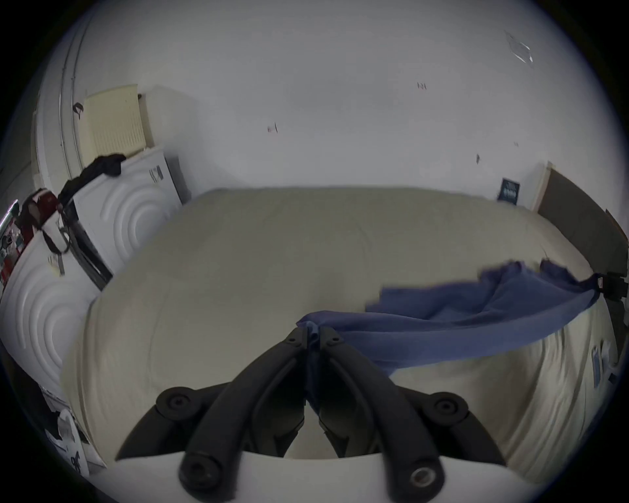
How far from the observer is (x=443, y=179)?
2.302 ft

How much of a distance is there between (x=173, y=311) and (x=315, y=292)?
299 millimetres

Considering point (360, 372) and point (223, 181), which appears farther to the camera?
point (223, 181)

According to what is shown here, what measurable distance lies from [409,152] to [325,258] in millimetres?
653

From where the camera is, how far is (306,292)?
327 mm

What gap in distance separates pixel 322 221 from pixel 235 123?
66.7 centimetres

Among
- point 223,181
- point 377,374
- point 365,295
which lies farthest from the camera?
point 223,181

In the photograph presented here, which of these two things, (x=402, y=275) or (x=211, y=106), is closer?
(x=402, y=275)

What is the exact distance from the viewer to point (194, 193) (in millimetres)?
954

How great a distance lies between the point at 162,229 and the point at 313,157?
2.329 ft

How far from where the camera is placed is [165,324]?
0.28m

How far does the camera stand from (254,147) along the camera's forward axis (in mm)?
755

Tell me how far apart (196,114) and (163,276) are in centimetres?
83.6

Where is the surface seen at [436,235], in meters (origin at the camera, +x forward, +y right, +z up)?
(0.425, 0.321, 0.044)

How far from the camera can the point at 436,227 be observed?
45.6cm

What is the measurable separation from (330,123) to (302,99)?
160 millimetres

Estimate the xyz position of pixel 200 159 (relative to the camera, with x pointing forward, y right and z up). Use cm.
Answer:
(80.9, -62.5, 50.9)

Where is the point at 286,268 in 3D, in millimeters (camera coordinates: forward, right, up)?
(377, -58, -34)

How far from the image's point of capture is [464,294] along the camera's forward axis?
0.26 m

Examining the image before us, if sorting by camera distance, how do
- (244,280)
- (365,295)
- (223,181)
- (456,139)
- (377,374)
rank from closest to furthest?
(377,374)
(365,295)
(244,280)
(456,139)
(223,181)

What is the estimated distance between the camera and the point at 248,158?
789 millimetres

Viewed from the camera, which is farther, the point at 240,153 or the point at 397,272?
the point at 240,153

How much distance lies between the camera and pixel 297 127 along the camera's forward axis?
676mm
